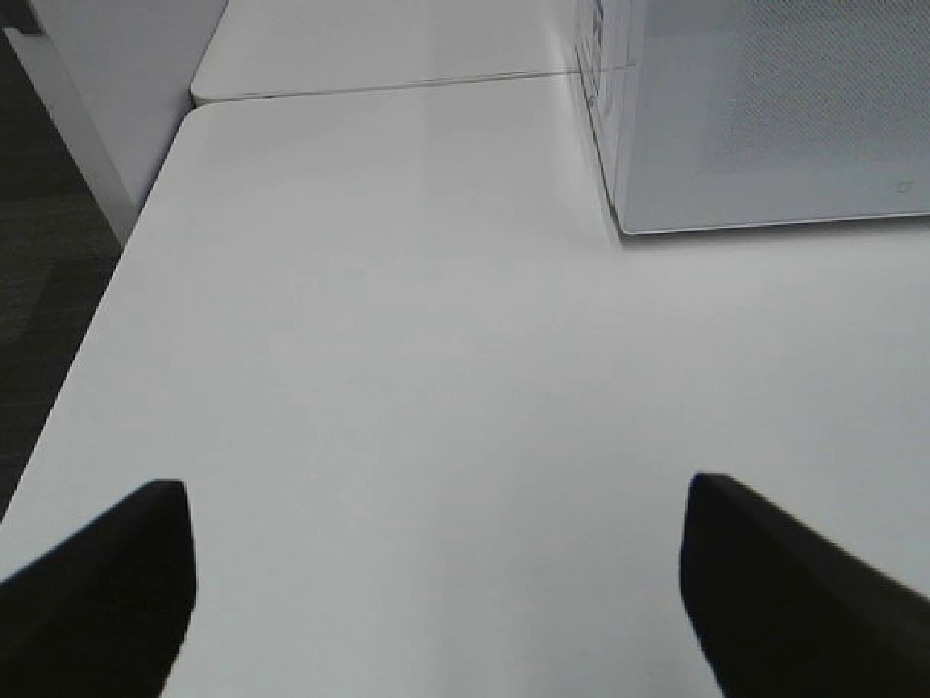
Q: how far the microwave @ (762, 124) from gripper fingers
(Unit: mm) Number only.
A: 389
